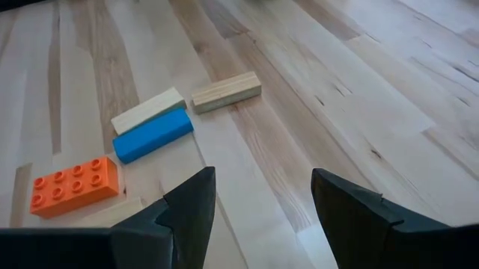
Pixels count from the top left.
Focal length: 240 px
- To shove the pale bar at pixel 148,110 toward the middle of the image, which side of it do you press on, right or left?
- left
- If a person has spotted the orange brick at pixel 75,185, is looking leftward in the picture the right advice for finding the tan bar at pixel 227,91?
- no
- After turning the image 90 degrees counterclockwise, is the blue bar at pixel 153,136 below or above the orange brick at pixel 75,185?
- above
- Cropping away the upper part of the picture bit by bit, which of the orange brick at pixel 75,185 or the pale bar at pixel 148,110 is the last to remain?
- the orange brick
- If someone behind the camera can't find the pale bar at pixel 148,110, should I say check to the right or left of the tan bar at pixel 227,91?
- left
